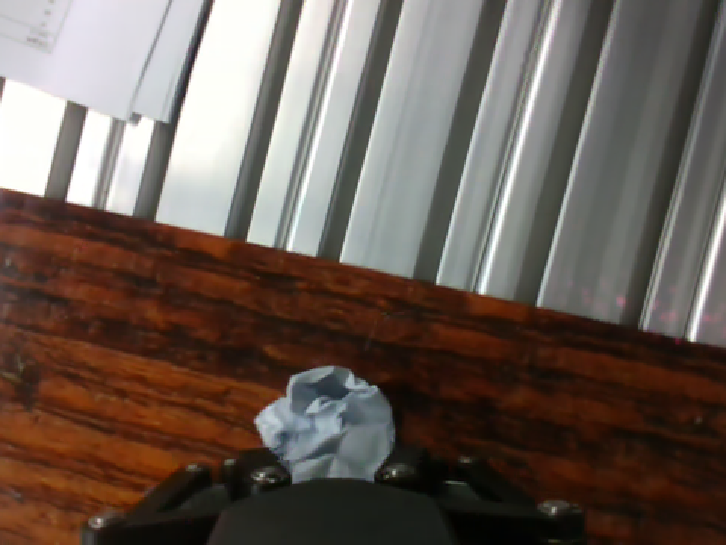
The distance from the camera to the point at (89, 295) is 286 millimetres.
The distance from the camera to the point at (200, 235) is 282 millimetres.
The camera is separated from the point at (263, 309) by 279 millimetres.
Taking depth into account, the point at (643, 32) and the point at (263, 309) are 184 millimetres apart.
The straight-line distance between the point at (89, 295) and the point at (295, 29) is 140 millimetres.
